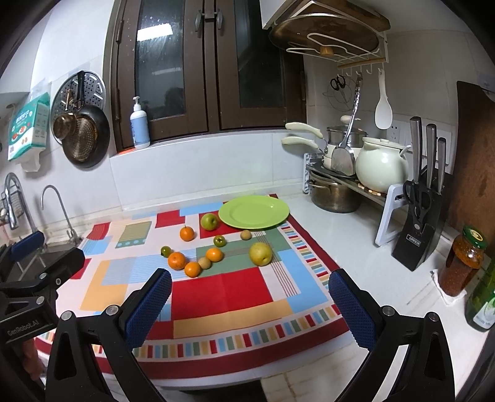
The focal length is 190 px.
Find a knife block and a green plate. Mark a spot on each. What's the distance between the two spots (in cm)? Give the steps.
Knife block: at (410, 256), depth ≈ 32.2 cm
Green plate: at (251, 212), depth ≈ 61.4 cm
Difference in the image plane ≈ 38.5 cm
Depth difference = 61.4 − 32.2 = 29.2 cm
Total distance = √(difference in the image plane² + depth difference²) = √(38.5² + 29.2²) = 48.3 cm
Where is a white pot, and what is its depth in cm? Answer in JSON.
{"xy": [382, 166], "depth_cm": 36.4}
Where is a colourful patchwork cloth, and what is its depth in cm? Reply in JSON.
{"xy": [241, 316], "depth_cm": 28.9}
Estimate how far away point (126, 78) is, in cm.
45.3
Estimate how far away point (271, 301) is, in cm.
31.6
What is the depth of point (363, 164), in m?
0.416
